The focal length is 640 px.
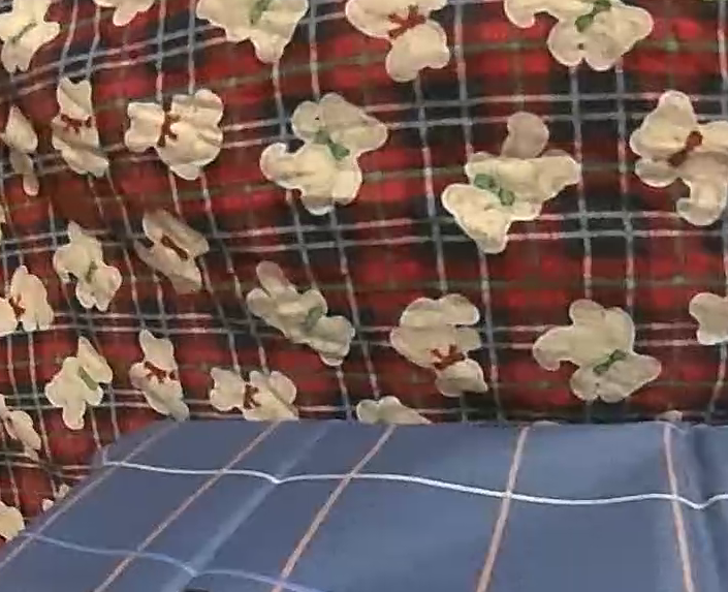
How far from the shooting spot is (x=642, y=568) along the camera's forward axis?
0.237 meters

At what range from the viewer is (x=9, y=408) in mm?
540

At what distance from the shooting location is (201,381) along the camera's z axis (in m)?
0.481

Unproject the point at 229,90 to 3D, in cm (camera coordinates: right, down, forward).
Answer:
(-8.7, -12.9, 37.7)

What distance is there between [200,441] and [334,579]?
200 mm

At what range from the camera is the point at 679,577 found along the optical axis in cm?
22.5

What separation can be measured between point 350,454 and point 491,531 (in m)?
0.119

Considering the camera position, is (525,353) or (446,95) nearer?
(446,95)

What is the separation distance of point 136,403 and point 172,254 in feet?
0.487

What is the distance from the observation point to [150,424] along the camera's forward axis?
48.8 centimetres

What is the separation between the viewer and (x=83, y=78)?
0.399 metres

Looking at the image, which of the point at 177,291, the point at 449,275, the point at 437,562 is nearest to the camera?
the point at 437,562

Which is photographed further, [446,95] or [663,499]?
[446,95]

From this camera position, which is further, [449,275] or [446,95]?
[449,275]

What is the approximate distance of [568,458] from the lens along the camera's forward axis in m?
0.340

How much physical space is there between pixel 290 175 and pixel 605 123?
0.183m

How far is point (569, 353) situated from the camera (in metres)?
0.367

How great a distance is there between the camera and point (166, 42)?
0.381 meters

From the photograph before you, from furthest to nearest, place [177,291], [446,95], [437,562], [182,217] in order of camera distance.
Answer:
[177,291] > [182,217] > [446,95] > [437,562]

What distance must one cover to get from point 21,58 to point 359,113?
0.275 meters

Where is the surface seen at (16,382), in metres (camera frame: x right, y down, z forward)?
(-0.334, 0.064, 0.532)

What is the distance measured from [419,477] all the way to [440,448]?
0.035m

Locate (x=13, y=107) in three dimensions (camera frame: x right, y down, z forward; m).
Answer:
(-0.287, -0.162, 0.441)
